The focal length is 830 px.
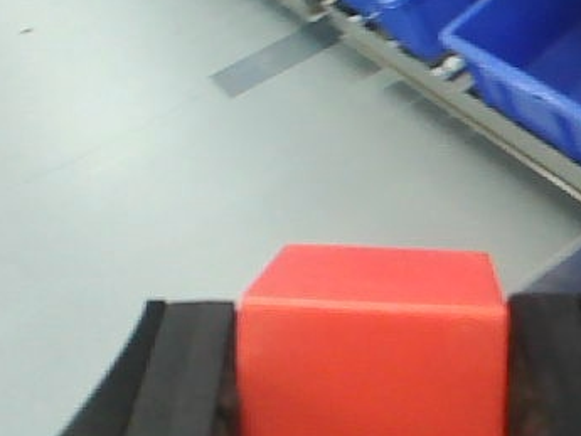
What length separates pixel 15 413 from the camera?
144.0 cm

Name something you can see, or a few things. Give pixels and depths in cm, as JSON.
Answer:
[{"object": "red block", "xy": [373, 367], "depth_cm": 10.5}]

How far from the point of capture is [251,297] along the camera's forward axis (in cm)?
10.6

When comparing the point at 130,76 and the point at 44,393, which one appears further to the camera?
the point at 130,76

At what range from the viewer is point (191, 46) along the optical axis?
202.8 cm

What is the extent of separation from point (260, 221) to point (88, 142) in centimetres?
42.1

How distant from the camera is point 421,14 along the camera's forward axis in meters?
1.473

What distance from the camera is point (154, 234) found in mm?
1484

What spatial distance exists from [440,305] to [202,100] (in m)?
1.686

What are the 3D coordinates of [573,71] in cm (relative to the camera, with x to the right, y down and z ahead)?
(48.0, -24.8, 137.2)

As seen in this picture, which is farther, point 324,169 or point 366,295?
point 324,169

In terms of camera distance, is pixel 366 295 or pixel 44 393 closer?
pixel 366 295

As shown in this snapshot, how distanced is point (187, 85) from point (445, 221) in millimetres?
646

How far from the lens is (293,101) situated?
5.768 feet

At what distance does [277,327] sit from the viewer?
10.5cm

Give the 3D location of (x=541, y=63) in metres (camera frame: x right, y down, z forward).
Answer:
(0.440, -0.271, 1.422)

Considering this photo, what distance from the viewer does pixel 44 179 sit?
1.782 metres

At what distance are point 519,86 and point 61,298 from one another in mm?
821
